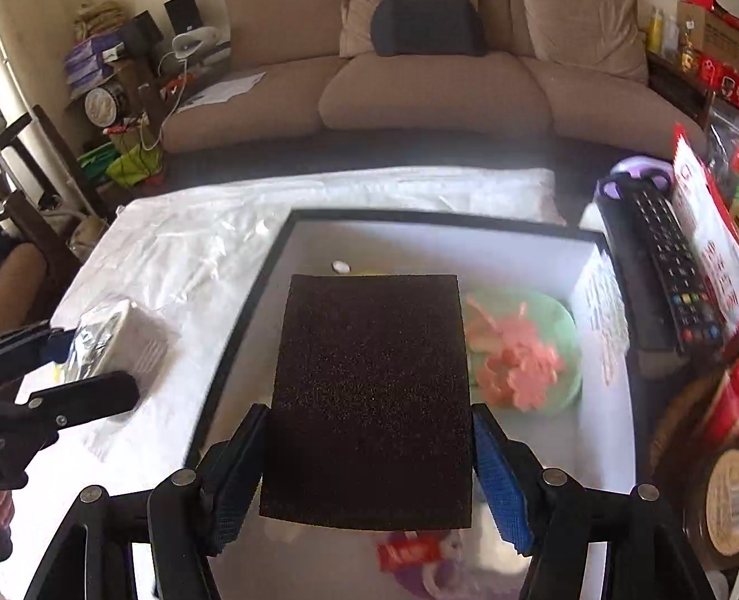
Input: Of the brown sofa @ (432, 94) and the red packet @ (409, 551), which has the smaller depth? Reply in plain English.
Output: the red packet
Input: How far apart, point to point, are the remote control @ (663, 275) and the open box @ (286, 235)? I need it in cm. Reply in plain English.
Output: Best guess: 32.4 cm.
Input: How far is it from the red packet @ (409, 551) over to pixel (617, 158)? I need it in cm. Reply in plain English.
Output: Just about 107.8 cm.
Input: Which has the larger depth value, pixel (488, 572) or the open box @ (286, 235)? Reply in plain English.
Output: Farther: the open box @ (286, 235)
Input: Depth of pixel (239, 63) from the viewer? I need it in cm. Reply in plain English.
Output: Approximately 119.3 cm.
Input: Pixel (617, 158) or pixel (242, 545): which one is farther away from the camera? Reply in plain English.
Output: Pixel (617, 158) is further.
